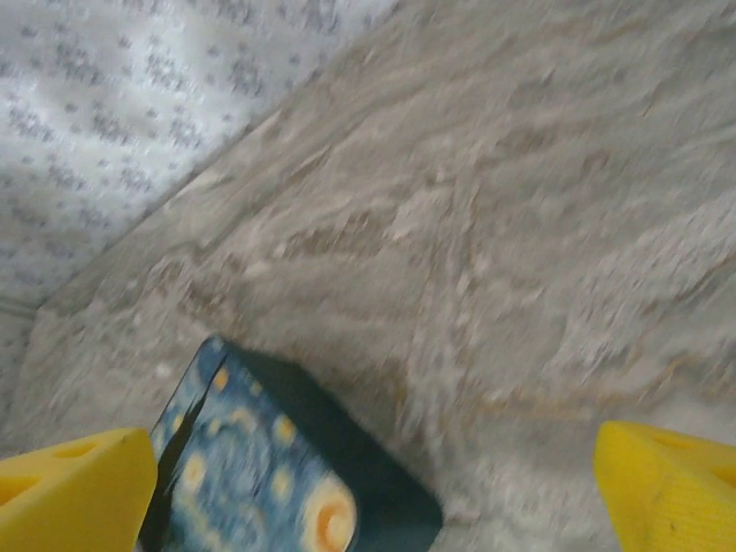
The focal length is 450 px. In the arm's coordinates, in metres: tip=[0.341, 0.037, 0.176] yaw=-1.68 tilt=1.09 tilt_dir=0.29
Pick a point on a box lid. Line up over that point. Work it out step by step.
Box lid: pixel (260, 472)
Where the gripper would land: (585, 486)
Offset right in the picture ≈ -0.137 m
Offset up in the picture ≈ 0.010 m
Picture right, in the arm's axes = (cos(yaw), sin(yaw)) = (cos(-1.68), sin(-1.68)) = (-0.109, -0.994)
Picture up, in the arm's axes = (-sin(yaw), cos(yaw)) = (0.994, -0.109)
Move = offset right · picture right + offset up · picture up = -0.137 · (-0.109, -0.994) + 0.010 · (0.994, -0.109) = (0.025, 0.135) m
New position = tip + move = (0.341, 0.037) + (0.025, 0.135) = (0.366, 0.172) m
Length of the move = √(0.025² + 0.135²) = 0.137 m
Already lined up (within 0.02 m)? 0.137 ≥ 0.02, so no
